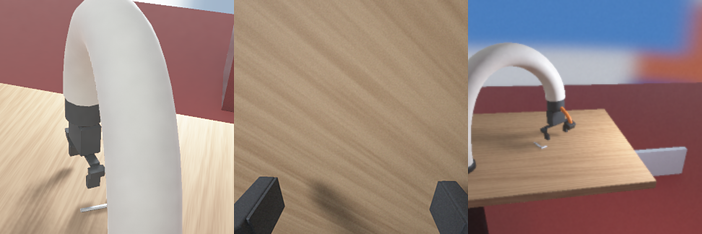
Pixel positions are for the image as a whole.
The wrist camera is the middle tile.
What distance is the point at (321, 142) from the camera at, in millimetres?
roughly 98 mm
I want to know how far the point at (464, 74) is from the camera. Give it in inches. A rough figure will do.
roughly 3 in
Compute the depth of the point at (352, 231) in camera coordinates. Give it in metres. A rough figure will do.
roughly 0.13 m
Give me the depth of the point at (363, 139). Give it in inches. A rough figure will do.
roughly 4 in
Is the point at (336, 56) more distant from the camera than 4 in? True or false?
false
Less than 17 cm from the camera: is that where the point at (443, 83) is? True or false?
true
